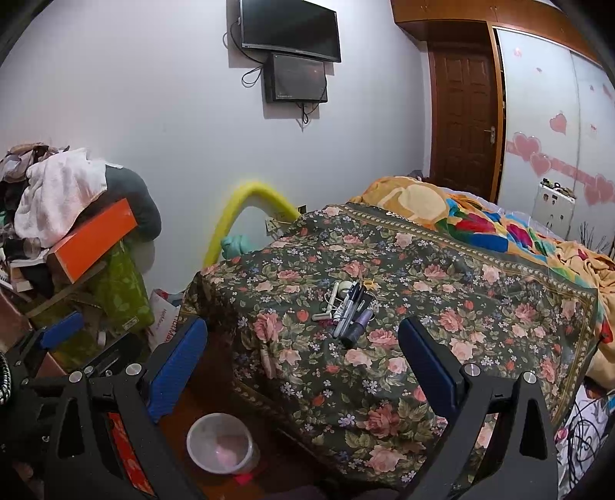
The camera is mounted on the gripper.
In this picture, how far from the camera is the spot at [210, 227]? I need it in cm. Reply in plain English. Answer: It's roughly 116.8 centimeters from the lens.
How far would I have to move to get from the spot at [383, 132] to the spot at [244, 200] in a straight line? I need it in cm. Reply in plain English. Answer: 145.0 centimeters
Camera distance of the spot at [244, 200]? I need it in cm. Reply in plain English. Answer: The camera is 122.5 centimeters from the spot at [244, 200].
I'm checking: the spot at [407, 67] further than 81 centimeters from the camera? Answer: yes
So how far away from us is the spot at [253, 142] in this picture? I need it in cm. Reply in plain English. Answer: That's 114.5 centimeters.
Is distance camera to the spot at [383, 132] smaller than 400 centimeters? Answer: yes
The spot at [228, 123] — depth? I need it in cm. Reply in plain English. Answer: About 101.3 centimeters.
In this photo, does the spot at [228, 89] lie less than 50 centimeters from the point the shot was taken from? Answer: no
